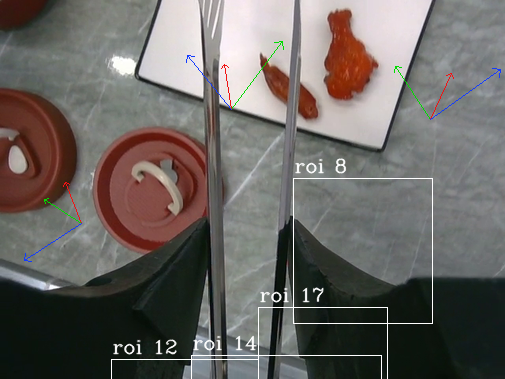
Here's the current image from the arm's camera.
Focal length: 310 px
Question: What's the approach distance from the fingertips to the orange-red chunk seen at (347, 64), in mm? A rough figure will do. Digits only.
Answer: 139

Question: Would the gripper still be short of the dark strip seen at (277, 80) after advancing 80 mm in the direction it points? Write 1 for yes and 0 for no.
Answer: 1

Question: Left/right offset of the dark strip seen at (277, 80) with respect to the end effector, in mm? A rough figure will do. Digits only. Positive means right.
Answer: 19

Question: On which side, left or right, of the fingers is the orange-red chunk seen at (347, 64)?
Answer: right

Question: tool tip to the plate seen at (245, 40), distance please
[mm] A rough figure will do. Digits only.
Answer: 180

